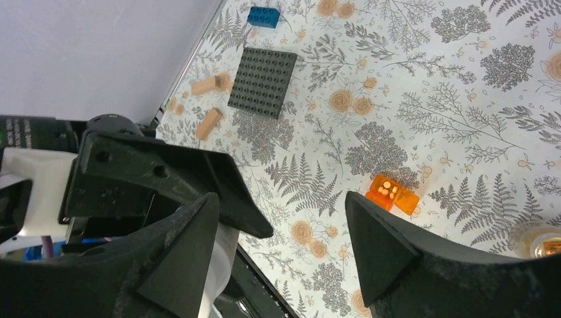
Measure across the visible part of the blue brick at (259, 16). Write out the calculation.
Real span ≈ 6.4 cm
Opposite edges: (248, 15), (279, 19)
Span in the image = √((279 − 248)² + (19 − 15)²) = 31 px
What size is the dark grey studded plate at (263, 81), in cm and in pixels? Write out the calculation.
Real span ≈ 12.9 cm
Opposite edges: (252, 112), (271, 49)
Span in the image = √((271 − 252)² + (112 − 49)²) = 66 px
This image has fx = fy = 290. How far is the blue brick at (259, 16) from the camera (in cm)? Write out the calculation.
Depth = focal length × real span ÷ span in the image = 290 × 6.4 ÷ 31 = 59.9 cm
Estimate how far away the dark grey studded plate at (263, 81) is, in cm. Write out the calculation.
Depth = focal length × real span ÷ span in the image = 290 × 12.9 ÷ 66 = 56.7 cm
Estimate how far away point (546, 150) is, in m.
0.349
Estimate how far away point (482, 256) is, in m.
0.067
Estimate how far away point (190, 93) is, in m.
0.680
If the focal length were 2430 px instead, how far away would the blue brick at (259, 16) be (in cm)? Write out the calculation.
Depth = focal length × real span ÷ span in the image = 2430 × 6.4 ÷ 31 = 501.7 cm
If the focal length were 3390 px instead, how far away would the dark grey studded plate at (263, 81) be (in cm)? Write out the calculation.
Depth = focal length × real span ÷ span in the image = 3390 × 12.9 ÷ 66 = 662.6 cm
